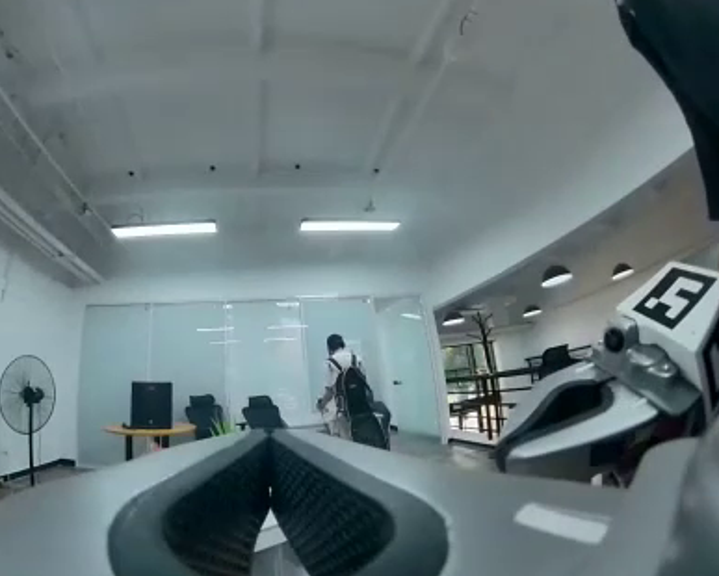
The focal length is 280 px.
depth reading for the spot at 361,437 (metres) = 2.4
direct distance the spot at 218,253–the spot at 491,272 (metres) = 4.2
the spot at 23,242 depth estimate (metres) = 1.8
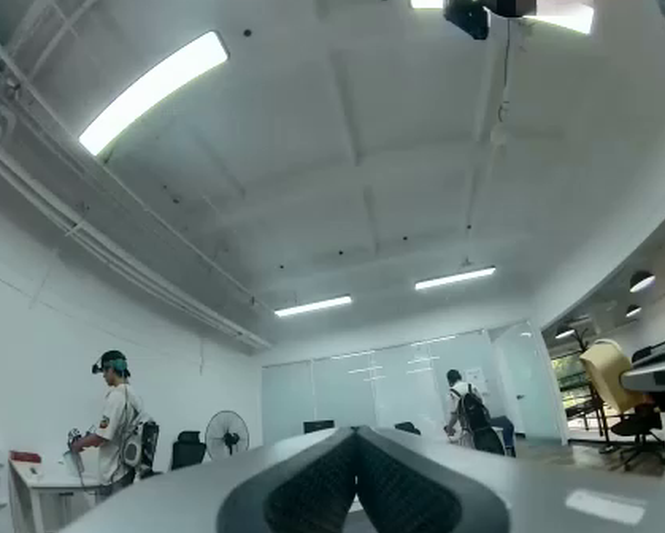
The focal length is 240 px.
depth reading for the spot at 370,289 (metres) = 5.1
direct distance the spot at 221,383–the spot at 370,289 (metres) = 3.5
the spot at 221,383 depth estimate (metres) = 3.7
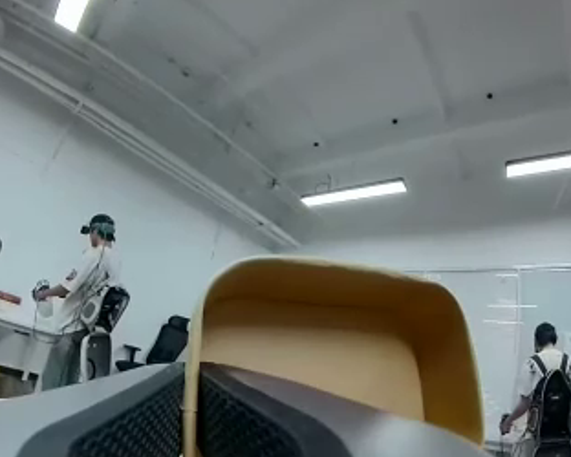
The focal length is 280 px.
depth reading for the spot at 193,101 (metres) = 3.4
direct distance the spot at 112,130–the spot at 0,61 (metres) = 1.3
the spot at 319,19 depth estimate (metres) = 2.4
